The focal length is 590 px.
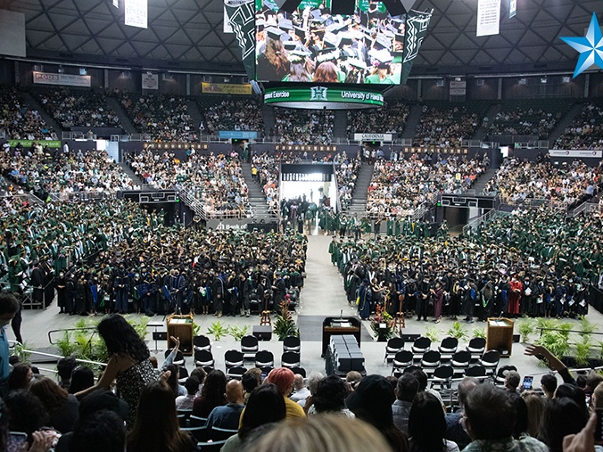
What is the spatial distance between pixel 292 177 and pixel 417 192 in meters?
9.18

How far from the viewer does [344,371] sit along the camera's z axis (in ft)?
36.4

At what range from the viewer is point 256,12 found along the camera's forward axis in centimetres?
3034

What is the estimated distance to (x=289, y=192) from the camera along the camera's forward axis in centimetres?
4317

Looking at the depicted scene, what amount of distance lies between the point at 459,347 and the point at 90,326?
9.92 metres

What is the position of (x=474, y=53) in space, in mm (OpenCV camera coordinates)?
(14427, -14463, 49548)

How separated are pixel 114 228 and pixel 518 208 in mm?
22851

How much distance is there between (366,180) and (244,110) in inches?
564

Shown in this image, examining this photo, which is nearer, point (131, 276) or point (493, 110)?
point (131, 276)

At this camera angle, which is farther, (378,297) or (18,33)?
(18,33)

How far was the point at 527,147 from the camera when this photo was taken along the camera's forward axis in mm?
43584

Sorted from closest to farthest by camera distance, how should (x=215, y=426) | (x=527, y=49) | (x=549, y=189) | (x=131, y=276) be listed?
(x=215, y=426) < (x=131, y=276) < (x=549, y=189) < (x=527, y=49)

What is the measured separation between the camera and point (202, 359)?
12119mm

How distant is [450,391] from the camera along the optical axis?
31.7 feet

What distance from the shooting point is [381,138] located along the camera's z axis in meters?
48.1

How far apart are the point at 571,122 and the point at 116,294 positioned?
39.3 meters

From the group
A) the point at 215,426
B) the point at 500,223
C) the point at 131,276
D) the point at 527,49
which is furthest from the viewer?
the point at 527,49

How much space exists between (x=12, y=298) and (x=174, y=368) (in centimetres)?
183

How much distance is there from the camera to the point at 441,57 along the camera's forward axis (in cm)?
5083

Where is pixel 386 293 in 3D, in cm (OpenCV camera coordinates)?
(271, 215, 1887)

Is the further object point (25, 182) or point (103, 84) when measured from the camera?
point (103, 84)

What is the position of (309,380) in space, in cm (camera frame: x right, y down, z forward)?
(10, 212, 818)

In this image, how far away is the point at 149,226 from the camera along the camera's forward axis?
101 feet
